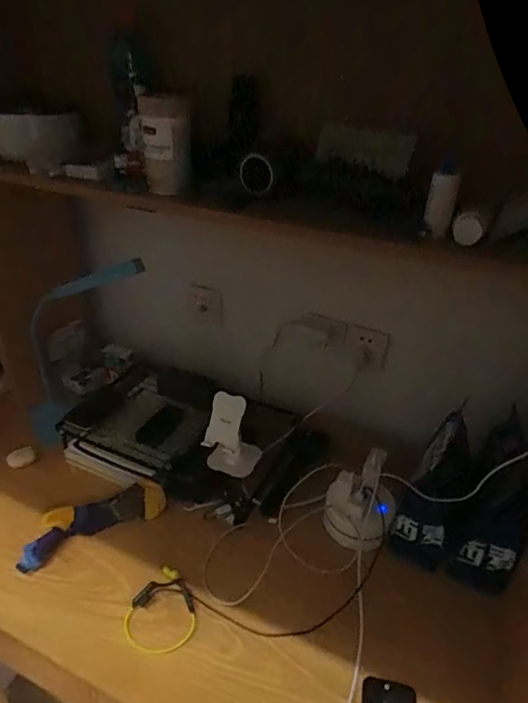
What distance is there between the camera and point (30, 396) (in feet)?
3.780

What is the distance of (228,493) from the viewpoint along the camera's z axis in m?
0.877

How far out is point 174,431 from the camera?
921mm

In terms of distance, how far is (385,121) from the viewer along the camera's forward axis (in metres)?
0.711

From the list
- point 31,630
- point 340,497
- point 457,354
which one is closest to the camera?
point 31,630

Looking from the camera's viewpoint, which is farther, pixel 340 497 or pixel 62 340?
pixel 62 340

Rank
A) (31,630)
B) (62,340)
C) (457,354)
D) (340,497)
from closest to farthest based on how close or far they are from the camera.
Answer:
(31,630), (340,497), (457,354), (62,340)

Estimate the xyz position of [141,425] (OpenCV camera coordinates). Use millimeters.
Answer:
(-232, 140, 927)

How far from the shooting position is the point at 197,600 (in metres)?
0.730

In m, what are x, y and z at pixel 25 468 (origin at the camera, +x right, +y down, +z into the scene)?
(-0.465, 0.229, 0.953)

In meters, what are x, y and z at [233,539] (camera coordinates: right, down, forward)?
(-0.053, 0.325, 0.845)

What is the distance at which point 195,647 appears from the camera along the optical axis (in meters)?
0.687

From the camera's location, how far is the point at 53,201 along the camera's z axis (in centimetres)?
80.2

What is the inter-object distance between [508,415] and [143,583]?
65.4cm

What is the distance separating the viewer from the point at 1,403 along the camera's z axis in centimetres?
113.4

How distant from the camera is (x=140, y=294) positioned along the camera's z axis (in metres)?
1.004

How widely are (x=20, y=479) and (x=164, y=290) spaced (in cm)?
46.6

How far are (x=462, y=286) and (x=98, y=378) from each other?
0.807m

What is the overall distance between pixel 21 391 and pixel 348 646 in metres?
0.888

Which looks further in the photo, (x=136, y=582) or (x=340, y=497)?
(x=340, y=497)

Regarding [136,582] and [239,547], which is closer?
[136,582]

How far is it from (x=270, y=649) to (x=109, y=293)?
0.692 m

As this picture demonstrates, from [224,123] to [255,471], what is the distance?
1.893ft
